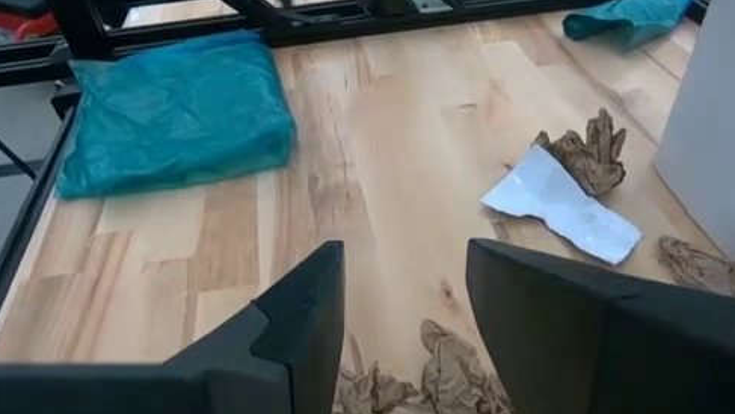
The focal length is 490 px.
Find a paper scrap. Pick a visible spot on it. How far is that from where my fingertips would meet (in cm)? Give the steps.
Where the fingertips would meet: at (406, 257), depth ≈ 10.9 cm
Paper scrap: at (539, 192), depth ≈ 38.0 cm
Ahead = object depth − fingertip depth = 38.0 − 10.9 = 27.1 cm
Right of the fingertips ≈ 13.0 cm
Down from the fingertips ≈ -0.4 cm
Distance = √(ahead² + right² + down²) = √(27.1² + 13.0² + (-0.4)²) = 30.1 cm
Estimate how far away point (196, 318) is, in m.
0.330
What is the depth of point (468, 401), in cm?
26.5
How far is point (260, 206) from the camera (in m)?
0.404
